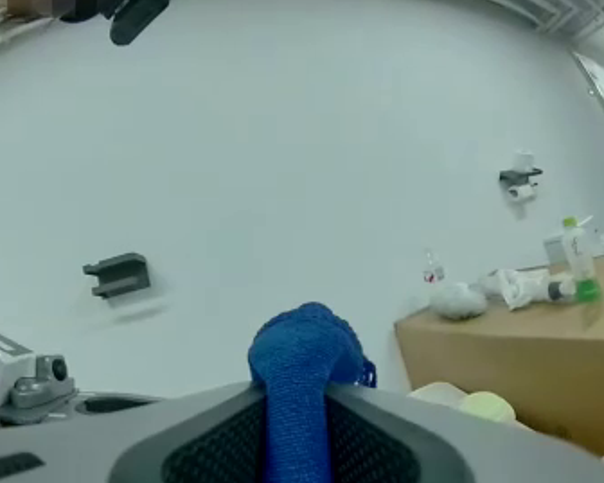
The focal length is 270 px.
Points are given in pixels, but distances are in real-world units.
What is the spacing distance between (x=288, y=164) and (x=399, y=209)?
460 mm

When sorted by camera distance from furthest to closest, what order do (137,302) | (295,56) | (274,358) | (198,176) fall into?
(295,56) → (198,176) → (137,302) → (274,358)

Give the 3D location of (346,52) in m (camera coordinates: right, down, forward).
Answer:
(0.216, -0.928, 1.176)

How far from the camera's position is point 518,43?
1.668m

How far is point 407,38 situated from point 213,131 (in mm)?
1264

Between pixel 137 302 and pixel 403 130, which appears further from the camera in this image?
pixel 403 130

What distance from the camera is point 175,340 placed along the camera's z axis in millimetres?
766

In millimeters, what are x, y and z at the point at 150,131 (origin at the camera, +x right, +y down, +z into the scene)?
(-567, -415, 903)

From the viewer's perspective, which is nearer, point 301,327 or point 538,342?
point 301,327

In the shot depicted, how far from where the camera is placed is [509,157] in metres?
1.244

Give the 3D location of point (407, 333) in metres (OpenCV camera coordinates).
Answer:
(0.341, 0.296, 0.818)

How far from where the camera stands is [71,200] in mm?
789

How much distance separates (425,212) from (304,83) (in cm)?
74.5

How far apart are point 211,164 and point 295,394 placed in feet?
3.101

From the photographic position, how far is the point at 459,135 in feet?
3.905

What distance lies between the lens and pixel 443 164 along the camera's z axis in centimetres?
112.0

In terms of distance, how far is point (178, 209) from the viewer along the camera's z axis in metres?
0.860

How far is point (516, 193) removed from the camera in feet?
3.692

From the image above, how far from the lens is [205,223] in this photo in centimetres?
86.6

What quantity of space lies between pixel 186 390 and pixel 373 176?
1002mm

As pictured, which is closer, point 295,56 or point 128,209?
point 128,209

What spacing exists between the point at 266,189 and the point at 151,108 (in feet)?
1.888

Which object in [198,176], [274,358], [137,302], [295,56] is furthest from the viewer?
[295,56]
